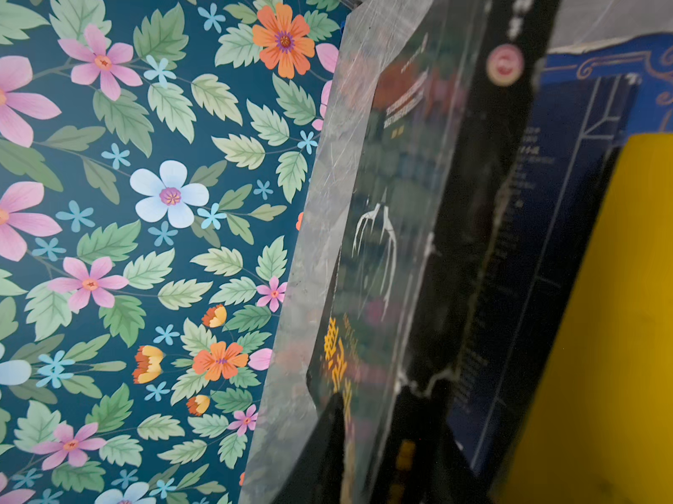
In this image, is the blue book at (589,131) over 4cm away from the camera? (Y/N)
Y

Which would the camera see as farther away: the surface at (88,255) or the surface at (569,196)? Tell me briefly.
I think the surface at (88,255).

Compute the depth of the surface at (584,104) in camera coordinates. Measure in centimeters. No need to be exact. Tell me briefly.
Close to 8cm.

depth of the surface at (193,202)
Measure in centimeters. No need to be exact. Tell me briefly.
42cm.

